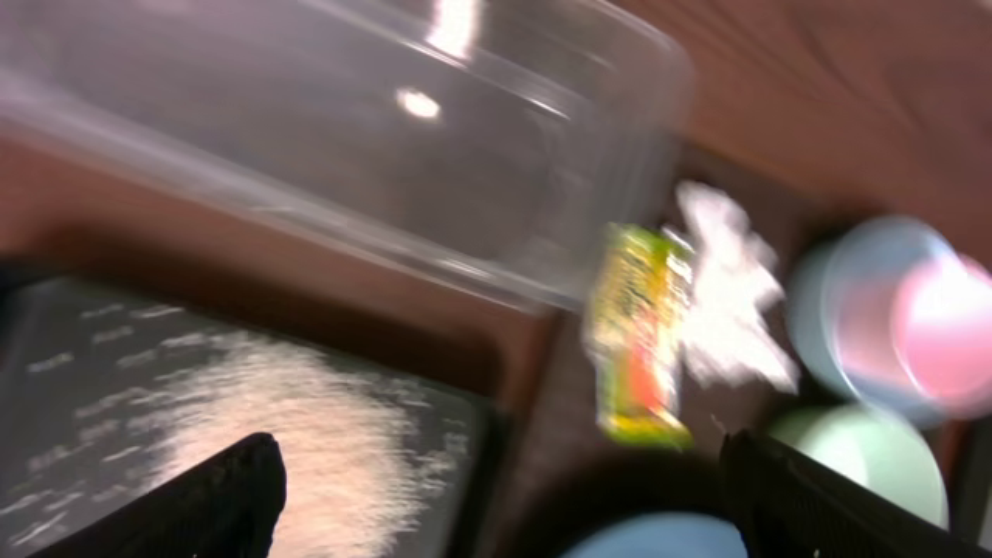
> Need the left-right offset of the white tissue at pixel (732, 351) wrt the fingertips. In centimeters, please. Round it. Answer in JSON. Use signs: + is right.
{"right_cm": 15}
> Estimate the left/right move needed to align the gripper with the snack wrapper at pixel (639, 304). In centimeters, please. Round it. Answer in JSON. Use signs: + is right.
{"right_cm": 9}
